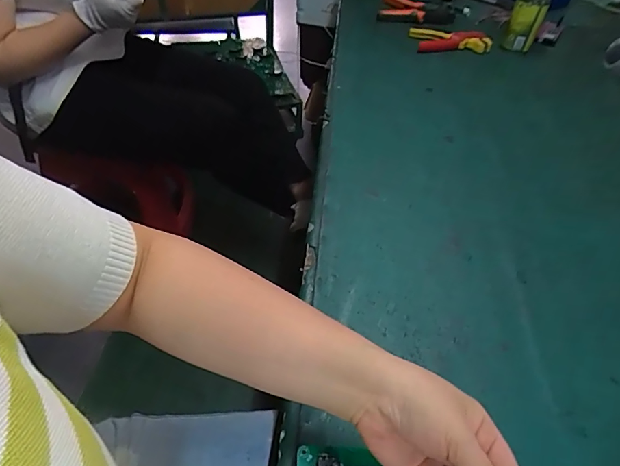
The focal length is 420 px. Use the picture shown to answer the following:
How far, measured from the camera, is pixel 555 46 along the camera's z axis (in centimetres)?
92.0

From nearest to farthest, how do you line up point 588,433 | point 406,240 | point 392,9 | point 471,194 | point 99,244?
1. point 99,244
2. point 588,433
3. point 406,240
4. point 471,194
5. point 392,9

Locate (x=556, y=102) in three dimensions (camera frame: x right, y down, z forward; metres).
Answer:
(0.446, -0.236, 0.764)

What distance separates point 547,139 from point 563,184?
0.111m

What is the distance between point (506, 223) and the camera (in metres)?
0.549

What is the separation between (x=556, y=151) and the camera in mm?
652

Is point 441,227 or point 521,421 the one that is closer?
point 521,421

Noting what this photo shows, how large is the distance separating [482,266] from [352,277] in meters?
0.154

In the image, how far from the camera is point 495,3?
1.072 m

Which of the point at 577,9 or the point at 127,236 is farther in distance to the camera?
the point at 577,9

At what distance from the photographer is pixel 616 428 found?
0.380 metres

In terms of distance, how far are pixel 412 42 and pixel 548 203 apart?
508 millimetres

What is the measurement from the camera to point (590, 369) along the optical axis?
1.360 ft

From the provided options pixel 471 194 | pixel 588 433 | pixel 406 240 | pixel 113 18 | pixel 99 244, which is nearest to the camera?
pixel 99 244

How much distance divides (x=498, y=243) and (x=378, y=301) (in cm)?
18.1

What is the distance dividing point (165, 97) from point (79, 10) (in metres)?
0.253

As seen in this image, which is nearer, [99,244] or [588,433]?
[99,244]

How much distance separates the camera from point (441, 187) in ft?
2.012

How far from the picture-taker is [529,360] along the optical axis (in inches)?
16.51

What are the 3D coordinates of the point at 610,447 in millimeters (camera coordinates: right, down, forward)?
(262, 187, 369)

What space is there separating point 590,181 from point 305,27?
142.6 centimetres

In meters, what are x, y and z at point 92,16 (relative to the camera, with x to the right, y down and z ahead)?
(-0.411, -0.407, 0.796)

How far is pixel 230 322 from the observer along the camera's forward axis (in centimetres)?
30.8
